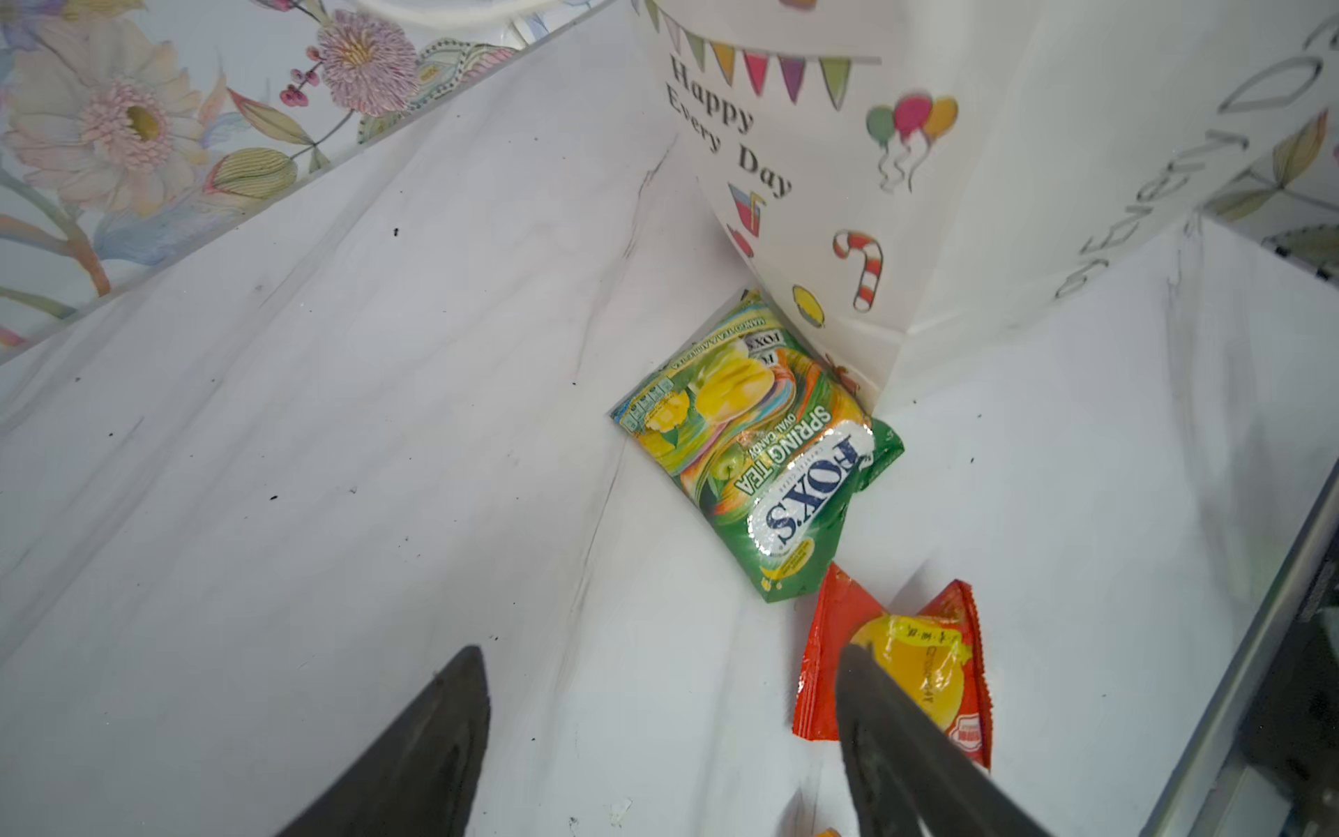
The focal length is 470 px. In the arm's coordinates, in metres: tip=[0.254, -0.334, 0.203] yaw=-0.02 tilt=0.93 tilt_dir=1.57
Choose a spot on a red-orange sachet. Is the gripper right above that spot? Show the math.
Red-orange sachet: at (913, 653)
Spot straight below the gripper: (673, 661)
Gap right in the picture ≈ 0.120 m
Gap up in the picture ≈ 0.003 m
Picture right, in the arm's axes = (cos(yaw), sin(yaw)) = (cos(-0.02), sin(-0.02)) = (1.000, -0.020)
Picture up, in the arm's axes = (-sin(yaw), cos(yaw)) = (0.020, 1.000)
Move = gap right * picture right + gap up * picture up = 0.120 * (1.000, -0.020) + 0.003 * (0.020, 1.000) = (0.120, 0.001) m
Target = tip + move = (0.254, -0.334) + (0.120, 0.001) = (0.374, -0.333) m
Distance to move = sqrt(0.120^2 + 0.001^2) = 0.120 m
Lined up (within 0.02 m)? 0.120 >= 0.02, so no
